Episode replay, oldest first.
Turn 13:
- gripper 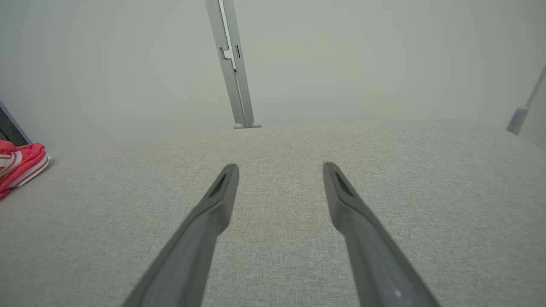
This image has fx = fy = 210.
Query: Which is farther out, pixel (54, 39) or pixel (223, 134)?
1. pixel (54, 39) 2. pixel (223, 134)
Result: 1. pixel (54, 39)
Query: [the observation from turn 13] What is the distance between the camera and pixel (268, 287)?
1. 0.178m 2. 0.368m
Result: 1. 0.178m
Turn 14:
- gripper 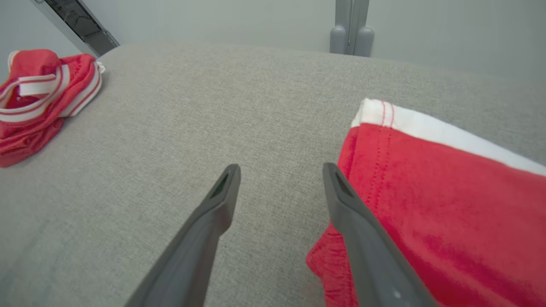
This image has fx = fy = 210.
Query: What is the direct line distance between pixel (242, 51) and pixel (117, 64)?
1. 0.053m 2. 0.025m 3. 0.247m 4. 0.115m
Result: 3. 0.247m
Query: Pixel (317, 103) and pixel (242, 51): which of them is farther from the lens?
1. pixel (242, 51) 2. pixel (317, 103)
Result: 1. pixel (242, 51)
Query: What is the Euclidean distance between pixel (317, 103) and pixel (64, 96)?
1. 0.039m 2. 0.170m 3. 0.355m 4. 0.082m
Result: 3. 0.355m
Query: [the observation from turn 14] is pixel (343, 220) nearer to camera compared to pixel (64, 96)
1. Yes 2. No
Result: 1. Yes
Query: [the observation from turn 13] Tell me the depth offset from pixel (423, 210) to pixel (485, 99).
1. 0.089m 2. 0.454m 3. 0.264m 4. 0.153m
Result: 2. 0.454m
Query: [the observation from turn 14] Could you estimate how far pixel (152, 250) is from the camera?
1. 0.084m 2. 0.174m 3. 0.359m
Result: 2. 0.174m
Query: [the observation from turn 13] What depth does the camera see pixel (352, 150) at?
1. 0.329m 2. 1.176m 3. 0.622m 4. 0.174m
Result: 1. 0.329m
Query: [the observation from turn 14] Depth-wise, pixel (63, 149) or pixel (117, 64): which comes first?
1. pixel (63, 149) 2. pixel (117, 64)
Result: 1. pixel (63, 149)
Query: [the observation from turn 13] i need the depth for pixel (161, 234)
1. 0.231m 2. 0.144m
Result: 1. 0.231m
